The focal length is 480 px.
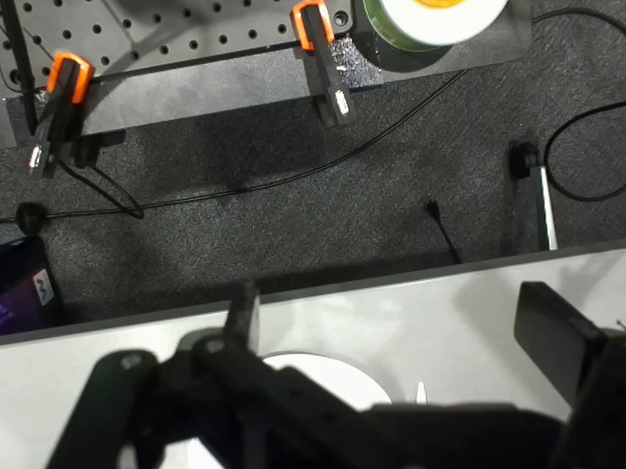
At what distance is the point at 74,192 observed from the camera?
121.6cm

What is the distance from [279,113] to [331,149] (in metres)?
0.160

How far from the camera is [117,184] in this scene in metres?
1.214

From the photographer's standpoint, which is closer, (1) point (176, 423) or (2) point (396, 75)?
(1) point (176, 423)

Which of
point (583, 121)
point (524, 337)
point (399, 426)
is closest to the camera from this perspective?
point (399, 426)

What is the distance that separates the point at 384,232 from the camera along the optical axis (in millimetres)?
1279

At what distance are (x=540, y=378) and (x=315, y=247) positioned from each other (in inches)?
31.45

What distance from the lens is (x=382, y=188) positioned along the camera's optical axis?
1249 millimetres

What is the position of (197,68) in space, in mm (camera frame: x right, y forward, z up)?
(-103, 424, 149)

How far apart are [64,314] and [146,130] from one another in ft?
1.848

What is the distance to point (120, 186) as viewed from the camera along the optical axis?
3.989 ft

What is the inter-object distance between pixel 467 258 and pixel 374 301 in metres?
0.887

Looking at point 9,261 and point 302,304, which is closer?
point 302,304

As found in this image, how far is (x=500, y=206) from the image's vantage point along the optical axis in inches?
50.21

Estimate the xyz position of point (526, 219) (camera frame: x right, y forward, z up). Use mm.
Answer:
(562, 1287, 40)

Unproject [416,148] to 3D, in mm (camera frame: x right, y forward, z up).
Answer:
(261, 1227, 218)

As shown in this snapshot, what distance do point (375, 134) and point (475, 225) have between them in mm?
363

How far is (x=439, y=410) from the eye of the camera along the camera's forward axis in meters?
0.097

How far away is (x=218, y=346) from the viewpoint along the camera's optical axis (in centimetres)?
11.4

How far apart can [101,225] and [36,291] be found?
22.4 centimetres

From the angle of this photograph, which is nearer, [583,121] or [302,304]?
[302,304]

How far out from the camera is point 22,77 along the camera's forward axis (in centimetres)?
39.8

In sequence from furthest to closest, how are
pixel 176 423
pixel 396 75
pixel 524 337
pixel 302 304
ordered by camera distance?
pixel 302 304
pixel 396 75
pixel 524 337
pixel 176 423
